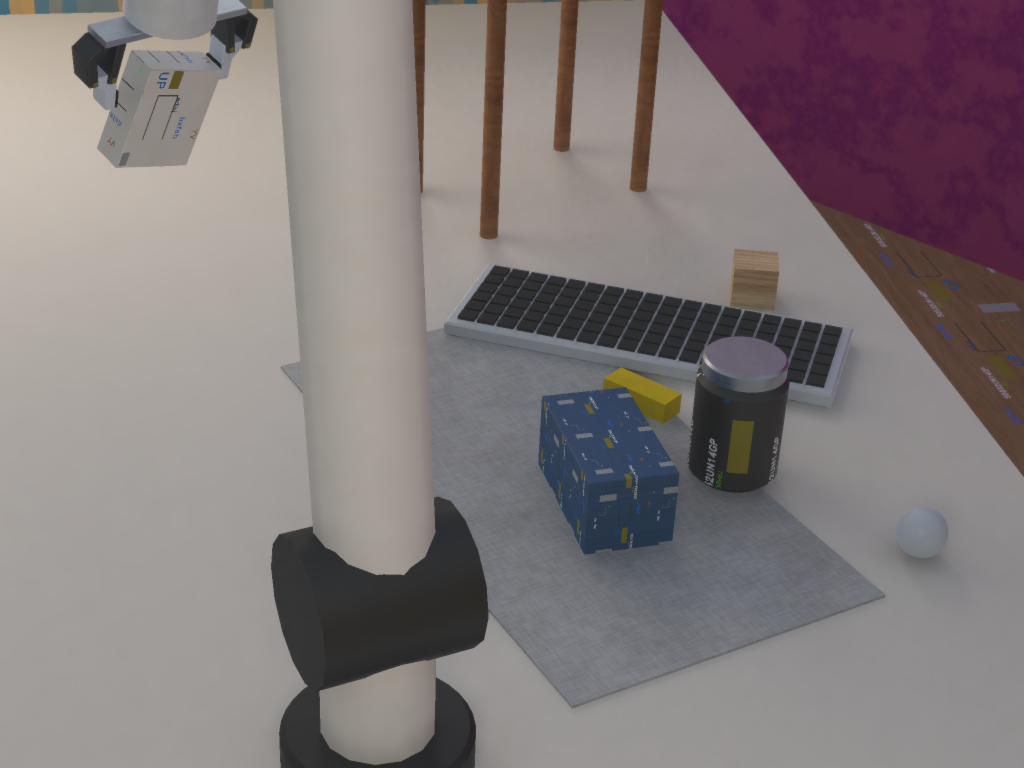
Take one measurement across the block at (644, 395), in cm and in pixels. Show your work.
Actual size ~ 7.1 cm
Endpoints: (604, 378), (679, 411)
Size in pixels = sqrt((679 - 604)**2 + (411 - 378)**2) = 82 px
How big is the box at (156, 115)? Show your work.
Actual size ~ 9.1 cm
Endpoints: (139, 166), (179, 51)
Size in pixels = sqrt((179 - 139)**2 + (166 - 51)**2) = 122 px
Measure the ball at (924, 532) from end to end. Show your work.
Actual size ~ 3.9 cm
Endpoints: (896, 532), (948, 532)
Size in pixels = 948 - 896 = 52 px
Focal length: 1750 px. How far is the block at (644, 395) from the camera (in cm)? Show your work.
Depth = focal length * actual size / size in pixels = 1750 * 7.1 / 82 = 151.5 cm
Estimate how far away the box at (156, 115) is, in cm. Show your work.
Depth = focal length * actual size / size in pixels = 1750 * 9.1 / 122 = 130.5 cm
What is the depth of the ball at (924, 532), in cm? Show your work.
Depth = focal length * actual size / size in pixels = 1750 * 3.9 / 52 = 131.2 cm
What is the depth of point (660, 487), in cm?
131.2
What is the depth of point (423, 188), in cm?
189.0
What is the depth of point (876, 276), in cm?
380.9
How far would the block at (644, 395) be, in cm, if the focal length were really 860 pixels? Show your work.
Depth = focal length * actual size / size in pixels = 860 * 7.1 / 82 = 74.5 cm
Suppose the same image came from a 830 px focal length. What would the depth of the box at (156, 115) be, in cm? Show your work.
Depth = focal length * actual size / size in pixels = 830 * 9.1 / 122 = 61.9 cm
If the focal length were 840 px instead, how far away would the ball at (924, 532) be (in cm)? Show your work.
Depth = focal length * actual size / size in pixels = 840 * 3.9 / 52 = 63.0 cm
